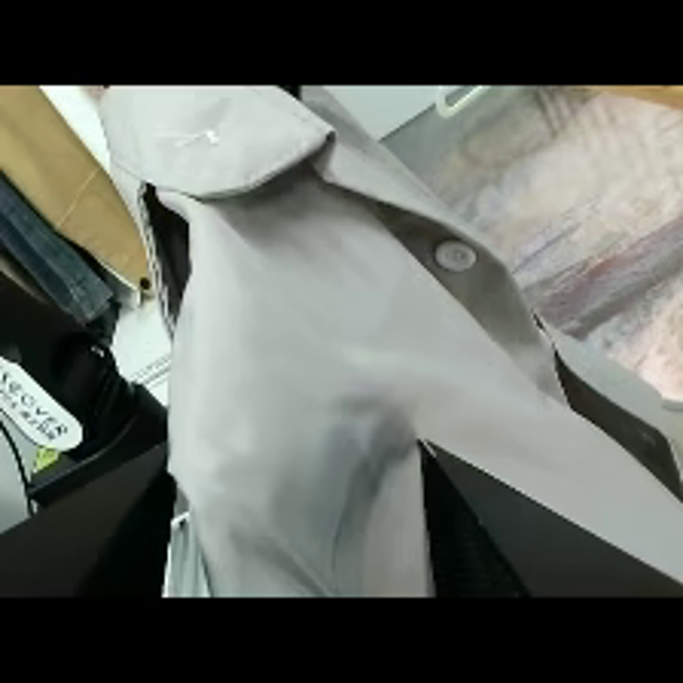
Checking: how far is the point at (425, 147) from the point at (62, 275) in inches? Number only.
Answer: 25.6
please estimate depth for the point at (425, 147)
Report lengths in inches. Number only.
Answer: 37.0
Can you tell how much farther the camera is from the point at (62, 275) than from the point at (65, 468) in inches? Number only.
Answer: 21.3
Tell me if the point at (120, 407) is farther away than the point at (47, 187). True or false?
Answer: False
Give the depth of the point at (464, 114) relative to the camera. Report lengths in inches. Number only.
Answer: 36.9
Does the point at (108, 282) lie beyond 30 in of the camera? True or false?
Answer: True
